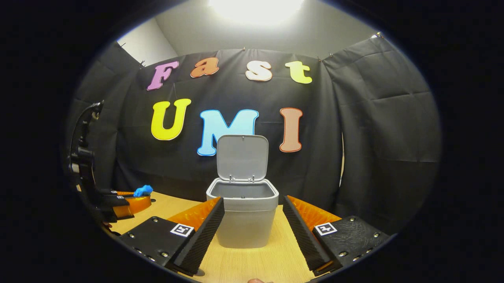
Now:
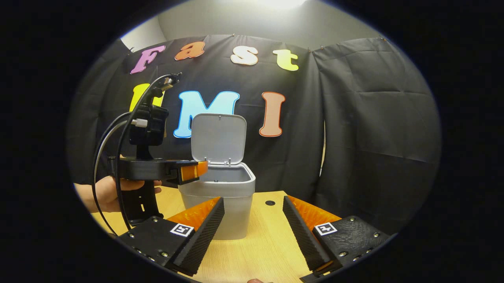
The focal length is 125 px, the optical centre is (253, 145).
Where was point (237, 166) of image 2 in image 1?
[260, 182]
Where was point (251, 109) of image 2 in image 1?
[271, 126]
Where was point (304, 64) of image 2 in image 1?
[316, 75]
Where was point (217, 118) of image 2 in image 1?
[240, 139]
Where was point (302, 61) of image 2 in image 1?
[314, 72]
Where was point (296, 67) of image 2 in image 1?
[309, 80]
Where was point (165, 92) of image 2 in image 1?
[186, 110]
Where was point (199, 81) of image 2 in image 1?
[218, 100]
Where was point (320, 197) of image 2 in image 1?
[340, 206]
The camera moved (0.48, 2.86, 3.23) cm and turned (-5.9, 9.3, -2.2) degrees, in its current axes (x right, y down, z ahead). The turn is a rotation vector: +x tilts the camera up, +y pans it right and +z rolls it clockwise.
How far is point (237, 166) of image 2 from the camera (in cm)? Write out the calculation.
Same point in image 1: (260, 182)
Lens distortion: too large to triangulate
Depth ≈ 45.3 cm
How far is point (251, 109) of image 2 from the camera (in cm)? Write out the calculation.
Same point in image 1: (271, 126)
Lens distortion: too large to triangulate
Depth ≈ 67.4 cm
